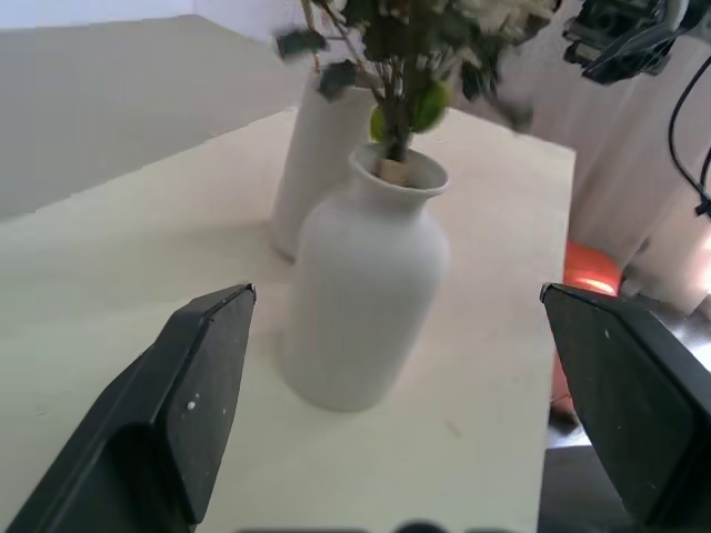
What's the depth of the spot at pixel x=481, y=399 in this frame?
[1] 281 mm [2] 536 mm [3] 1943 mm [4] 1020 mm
1

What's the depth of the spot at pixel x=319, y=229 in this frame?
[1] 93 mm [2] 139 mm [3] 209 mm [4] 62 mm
3

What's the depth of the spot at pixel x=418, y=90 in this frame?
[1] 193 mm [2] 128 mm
1

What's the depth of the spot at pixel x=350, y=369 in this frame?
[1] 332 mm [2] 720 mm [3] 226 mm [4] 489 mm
3

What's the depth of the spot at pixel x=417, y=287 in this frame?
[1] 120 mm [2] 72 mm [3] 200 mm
3

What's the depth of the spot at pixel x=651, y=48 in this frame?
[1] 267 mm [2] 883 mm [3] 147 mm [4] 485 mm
1

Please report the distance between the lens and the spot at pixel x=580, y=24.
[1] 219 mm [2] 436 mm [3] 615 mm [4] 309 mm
4

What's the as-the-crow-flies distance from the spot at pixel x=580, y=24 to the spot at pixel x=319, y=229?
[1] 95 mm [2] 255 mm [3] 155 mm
2

